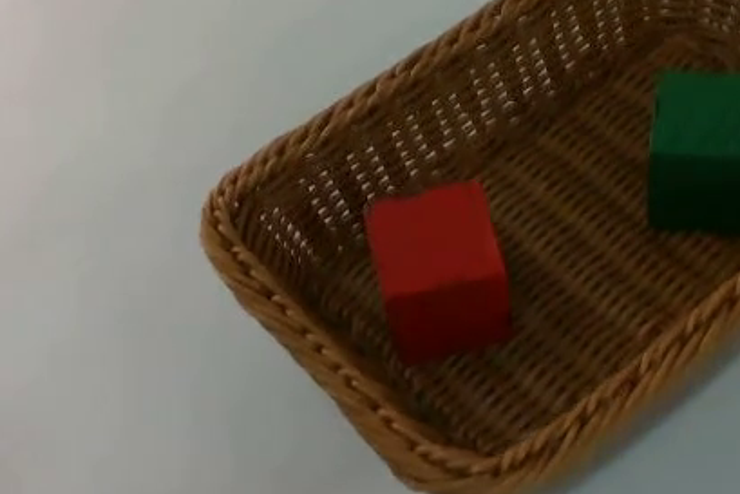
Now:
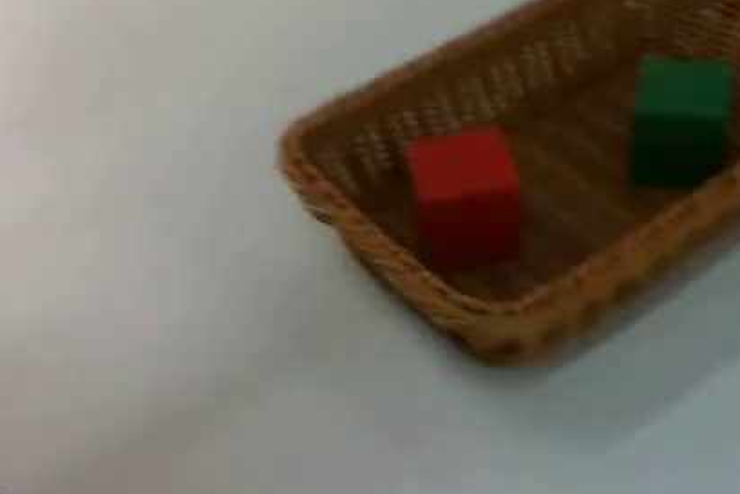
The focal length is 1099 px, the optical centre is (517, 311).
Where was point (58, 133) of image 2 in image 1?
out of view
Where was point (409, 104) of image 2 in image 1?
[370, 137]
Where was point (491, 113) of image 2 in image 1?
[474, 133]
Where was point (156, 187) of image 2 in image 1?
[71, 241]
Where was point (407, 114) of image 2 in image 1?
[368, 151]
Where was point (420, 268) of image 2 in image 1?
[382, 403]
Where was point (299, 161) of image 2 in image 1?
[228, 242]
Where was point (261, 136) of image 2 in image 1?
[197, 165]
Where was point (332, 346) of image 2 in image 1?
[285, 466]
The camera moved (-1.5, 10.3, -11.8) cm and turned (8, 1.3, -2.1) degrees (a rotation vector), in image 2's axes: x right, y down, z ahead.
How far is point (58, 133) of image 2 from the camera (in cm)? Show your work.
In image 1: out of view, so can't triangulate
Depth by eye ≈ 67.3 cm
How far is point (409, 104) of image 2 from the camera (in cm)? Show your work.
In image 1: (370, 137)
Lens distortion: small
Corrected for the turn = (370, 137) rotated by (-8, -1.3, 2.1) degrees = (350, 286)
Disparity in y = 286 - 104 = 182 px
Pixels from centre = 286 - 311 = -25 px
Depth = (focal length * move down - pixels from centre * move ahead) / disparity = (1099 * 10.3 - (-25) * (-11.8)) / 182 = (11319.7 - 295) / 182 = 11024.7 / 182 = 60.6 cm
